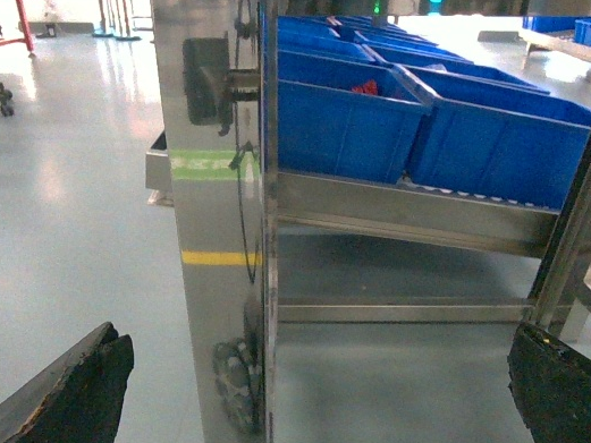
Input: If you stretched a string from the point at [564, 390] straight to the point at [355, 78], how long would it be?
Output: Approx. 111.3 centimeters.
Input: Looking at this photo, what's the depth of the point at [390, 82]?
Output: Approx. 108.3 centimeters.
Input: Camera distance of the point at [562, 203]?
Output: Approx. 96.9 centimeters.
Input: So how far away from us is the point at [587, 429] in this picture?
Output: Approx. 7.8 centimeters.
